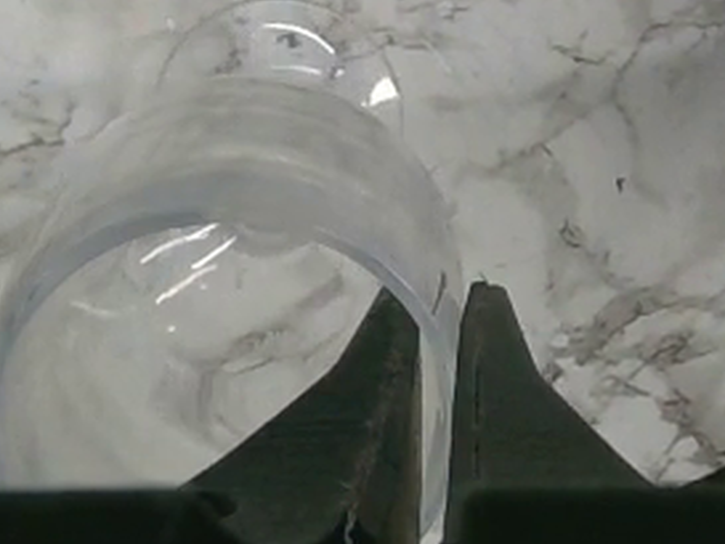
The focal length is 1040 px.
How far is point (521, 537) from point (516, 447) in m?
0.056

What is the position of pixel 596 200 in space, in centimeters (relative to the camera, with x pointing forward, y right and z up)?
(40.4, 9.2, 2.8)

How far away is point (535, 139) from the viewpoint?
0.385 metres

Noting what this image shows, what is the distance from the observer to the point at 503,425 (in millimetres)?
93

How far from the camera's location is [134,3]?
30.5 centimetres

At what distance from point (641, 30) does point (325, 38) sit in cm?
14.5

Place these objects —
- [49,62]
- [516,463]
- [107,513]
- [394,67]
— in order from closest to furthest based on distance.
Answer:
[107,513]
[516,463]
[49,62]
[394,67]

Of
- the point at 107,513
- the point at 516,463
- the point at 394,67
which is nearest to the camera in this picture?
the point at 107,513

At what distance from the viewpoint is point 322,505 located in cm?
7.7

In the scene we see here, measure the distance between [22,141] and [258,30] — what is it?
0.255ft

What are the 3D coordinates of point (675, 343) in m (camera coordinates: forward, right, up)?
(0.436, 0.134, -0.031)

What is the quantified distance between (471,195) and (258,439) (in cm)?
28.6

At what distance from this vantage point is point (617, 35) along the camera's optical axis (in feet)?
1.313

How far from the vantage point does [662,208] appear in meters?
0.424

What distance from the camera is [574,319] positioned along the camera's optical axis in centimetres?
40.5

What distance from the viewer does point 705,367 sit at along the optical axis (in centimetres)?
44.7

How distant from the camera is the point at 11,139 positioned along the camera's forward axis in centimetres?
29.3

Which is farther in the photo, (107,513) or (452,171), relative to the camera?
(452,171)

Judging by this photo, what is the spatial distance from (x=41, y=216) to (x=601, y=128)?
0.212m

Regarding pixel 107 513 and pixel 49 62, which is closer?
pixel 107 513

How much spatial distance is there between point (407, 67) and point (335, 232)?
0.666ft

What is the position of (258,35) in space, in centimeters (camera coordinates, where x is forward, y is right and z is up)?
(32.5, -3.2, 7.4)

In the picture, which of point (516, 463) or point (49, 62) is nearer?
point (516, 463)
